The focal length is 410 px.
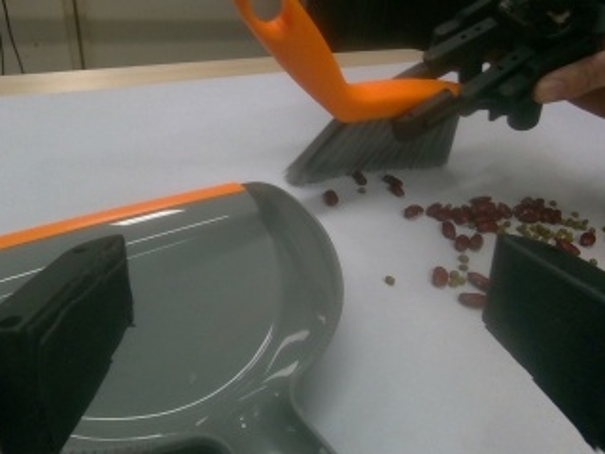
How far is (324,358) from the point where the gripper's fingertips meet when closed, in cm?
8.9

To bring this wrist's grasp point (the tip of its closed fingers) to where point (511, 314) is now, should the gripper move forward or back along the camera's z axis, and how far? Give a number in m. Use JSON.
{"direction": "back", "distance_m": 0.023}

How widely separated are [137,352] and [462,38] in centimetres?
27.1

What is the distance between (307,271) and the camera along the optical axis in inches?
8.87

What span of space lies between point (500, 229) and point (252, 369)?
20.7cm

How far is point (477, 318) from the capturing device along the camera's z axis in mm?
225

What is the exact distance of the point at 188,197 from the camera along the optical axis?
0.247m

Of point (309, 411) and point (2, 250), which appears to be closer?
point (309, 411)

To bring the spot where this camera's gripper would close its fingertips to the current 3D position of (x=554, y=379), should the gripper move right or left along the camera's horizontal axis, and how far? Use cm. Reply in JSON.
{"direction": "right", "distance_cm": 4.7}

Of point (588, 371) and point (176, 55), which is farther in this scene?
point (176, 55)

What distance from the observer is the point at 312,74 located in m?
0.221

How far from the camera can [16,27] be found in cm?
109.3

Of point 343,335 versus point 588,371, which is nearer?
point 588,371

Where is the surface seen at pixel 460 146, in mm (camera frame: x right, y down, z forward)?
(145, -74, 393)

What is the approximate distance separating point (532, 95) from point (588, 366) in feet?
0.777

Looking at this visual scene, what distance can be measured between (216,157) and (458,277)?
18.0 centimetres

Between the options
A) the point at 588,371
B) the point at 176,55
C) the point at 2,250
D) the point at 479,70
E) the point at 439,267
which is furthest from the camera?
the point at 176,55

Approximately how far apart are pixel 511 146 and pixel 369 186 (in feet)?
0.634

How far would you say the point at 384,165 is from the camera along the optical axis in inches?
12.79

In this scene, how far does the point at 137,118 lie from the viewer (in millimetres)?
318

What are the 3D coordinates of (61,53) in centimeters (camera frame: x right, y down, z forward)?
(-75.8, -54.5, 122.1)

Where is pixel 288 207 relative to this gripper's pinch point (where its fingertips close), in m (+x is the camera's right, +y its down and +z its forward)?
(-0.008, -0.019, 0.119)

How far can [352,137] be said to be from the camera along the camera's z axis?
0.947 ft

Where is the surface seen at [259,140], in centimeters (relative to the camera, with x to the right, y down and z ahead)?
(-3.5, -6.9, 32.7)

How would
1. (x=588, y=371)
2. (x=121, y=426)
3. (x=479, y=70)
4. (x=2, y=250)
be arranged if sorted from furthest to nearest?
1. (x=479, y=70)
2. (x=2, y=250)
3. (x=121, y=426)
4. (x=588, y=371)

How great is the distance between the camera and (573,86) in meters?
0.253
